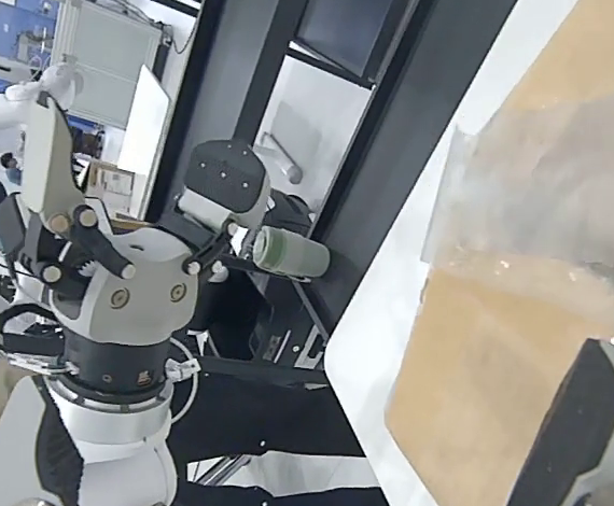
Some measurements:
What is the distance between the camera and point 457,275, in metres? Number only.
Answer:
0.204
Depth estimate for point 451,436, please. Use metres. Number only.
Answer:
0.200
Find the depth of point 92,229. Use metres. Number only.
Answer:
0.246
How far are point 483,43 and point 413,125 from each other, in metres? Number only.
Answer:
0.168
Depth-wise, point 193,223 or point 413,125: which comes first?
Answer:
point 193,223
